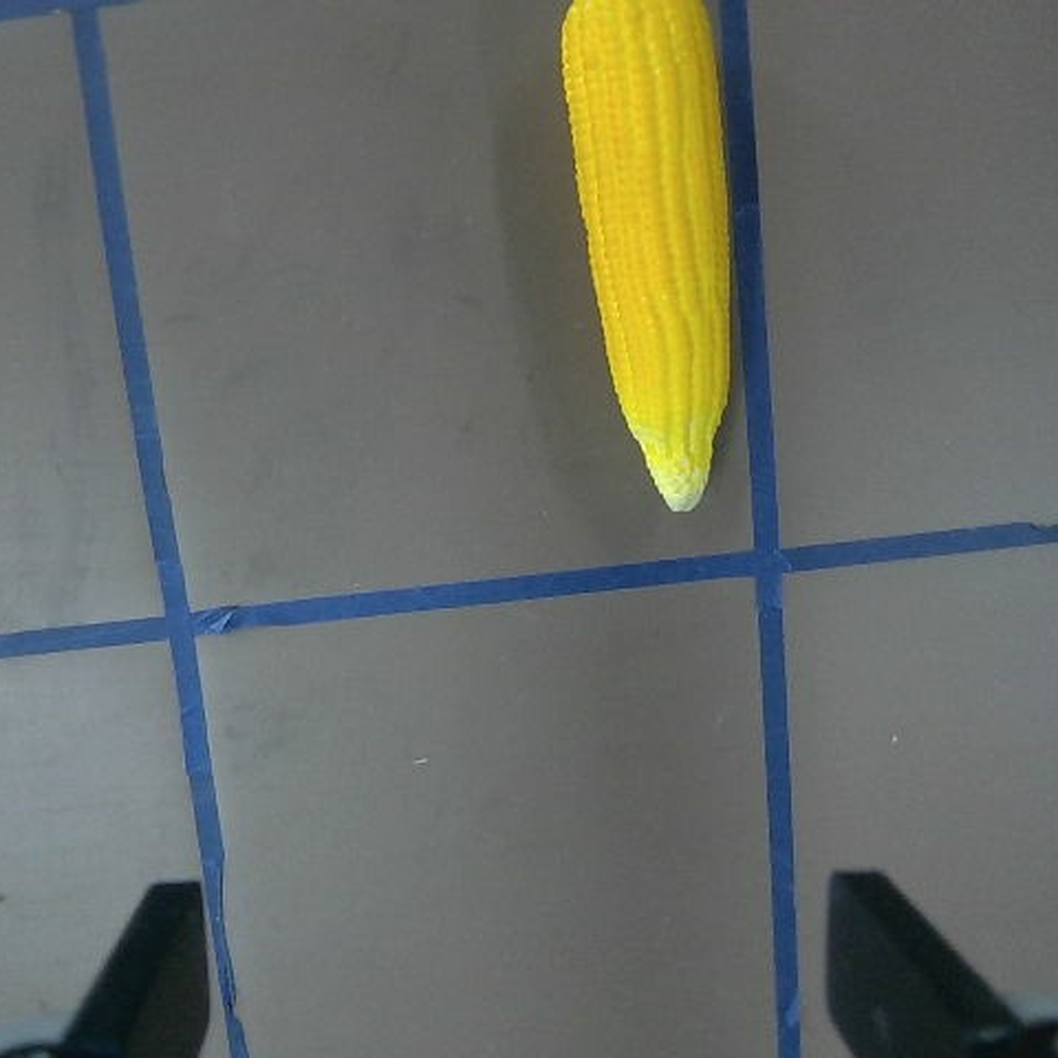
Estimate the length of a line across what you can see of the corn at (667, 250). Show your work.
True size ≈ 4.6 cm
Edges: (591, 260), (729, 243)
Size in pixels = √((729 − 591)² + (260 − 243)²) = 139 px
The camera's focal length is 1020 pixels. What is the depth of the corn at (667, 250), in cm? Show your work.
Depth = focal length × true size / size in pixels = 1020 × 4.6 / 139 = 33.8 cm
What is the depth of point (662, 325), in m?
0.344
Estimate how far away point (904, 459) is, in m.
0.394
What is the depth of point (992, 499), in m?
0.396
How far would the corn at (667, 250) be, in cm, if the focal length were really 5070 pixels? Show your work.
Depth = focal length × true size / size in pixels = 5070 × 4.6 / 139 = 167.8 cm
